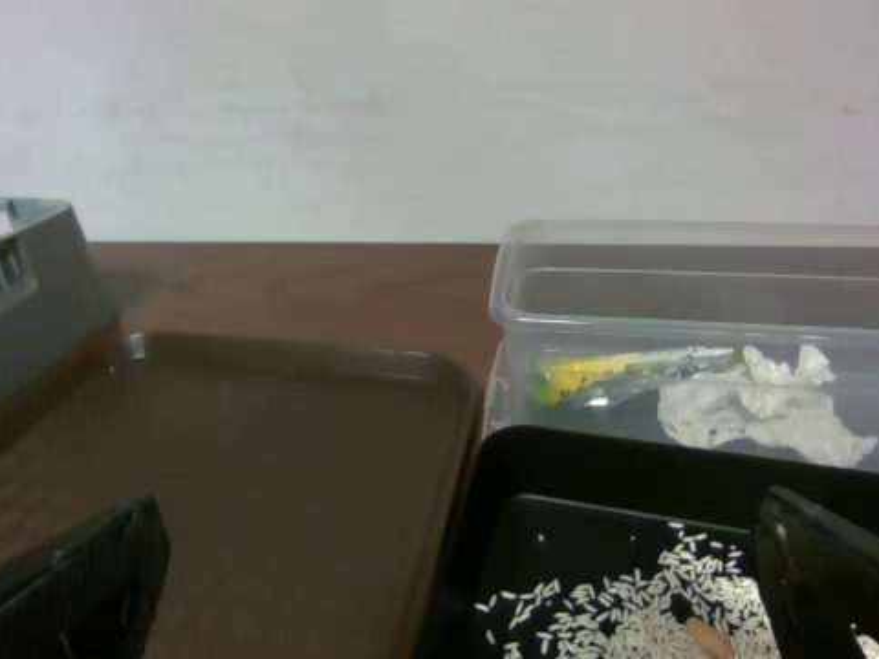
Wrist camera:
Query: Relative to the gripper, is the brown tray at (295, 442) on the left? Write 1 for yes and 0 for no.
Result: 1
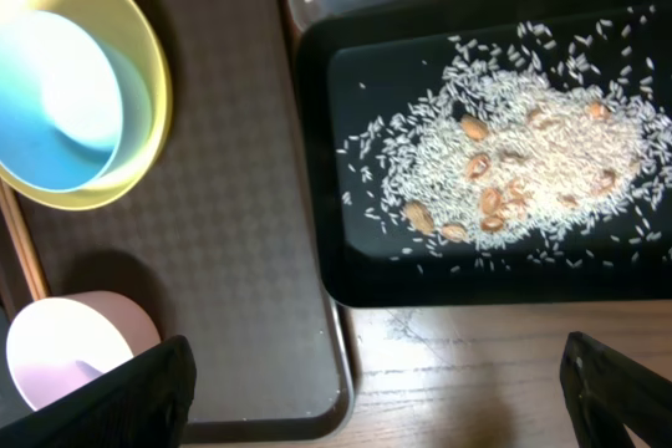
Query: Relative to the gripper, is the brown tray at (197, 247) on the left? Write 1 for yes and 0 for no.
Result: 1
